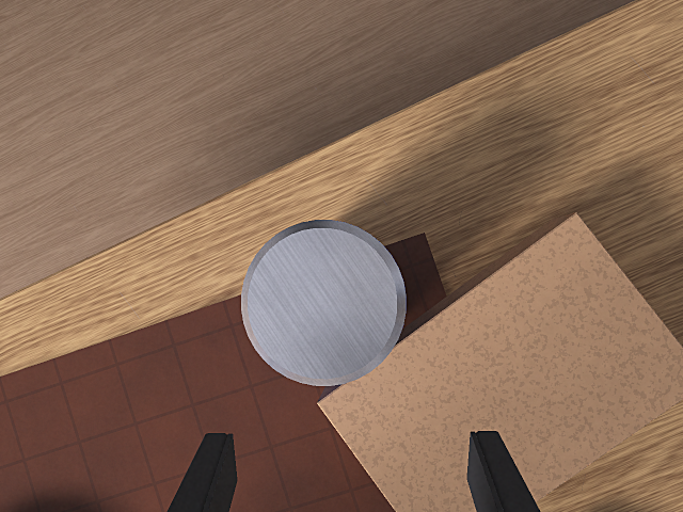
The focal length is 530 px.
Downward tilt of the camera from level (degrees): 85
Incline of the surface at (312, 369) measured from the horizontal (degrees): 0
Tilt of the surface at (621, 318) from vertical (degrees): 90
